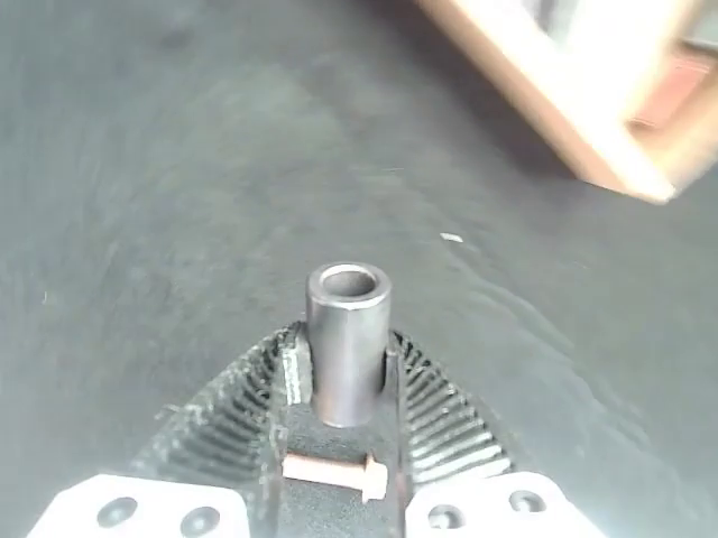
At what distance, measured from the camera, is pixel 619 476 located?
0.253 m

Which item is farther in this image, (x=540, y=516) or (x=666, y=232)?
(x=666, y=232)

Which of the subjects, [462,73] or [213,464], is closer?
[213,464]

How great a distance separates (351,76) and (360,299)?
0.390ft

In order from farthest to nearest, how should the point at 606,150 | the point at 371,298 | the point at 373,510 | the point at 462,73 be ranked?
the point at 373,510 → the point at 462,73 → the point at 606,150 → the point at 371,298

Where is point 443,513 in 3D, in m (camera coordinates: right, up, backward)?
(0.011, -0.036, -0.075)

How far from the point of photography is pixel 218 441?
0.293 feet

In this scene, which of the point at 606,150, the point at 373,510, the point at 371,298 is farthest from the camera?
the point at 373,510

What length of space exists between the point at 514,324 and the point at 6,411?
0.228 metres

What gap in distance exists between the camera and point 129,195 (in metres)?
0.200

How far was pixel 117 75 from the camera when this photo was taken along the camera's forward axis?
0.615 ft

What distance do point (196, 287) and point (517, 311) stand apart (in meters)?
0.139

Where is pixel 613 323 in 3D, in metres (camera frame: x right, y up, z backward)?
(0.109, -0.024, -0.230)

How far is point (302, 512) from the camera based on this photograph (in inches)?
9.67

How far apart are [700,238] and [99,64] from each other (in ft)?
0.829

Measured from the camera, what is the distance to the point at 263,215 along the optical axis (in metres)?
0.206

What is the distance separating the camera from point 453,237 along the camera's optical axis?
214mm

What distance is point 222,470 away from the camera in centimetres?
8.5

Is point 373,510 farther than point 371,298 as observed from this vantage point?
Yes

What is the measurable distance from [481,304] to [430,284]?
0.99 inches

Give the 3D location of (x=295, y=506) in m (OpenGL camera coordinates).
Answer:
(-0.037, -0.114, -0.244)

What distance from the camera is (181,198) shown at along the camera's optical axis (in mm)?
202

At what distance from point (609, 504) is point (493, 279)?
138 millimetres
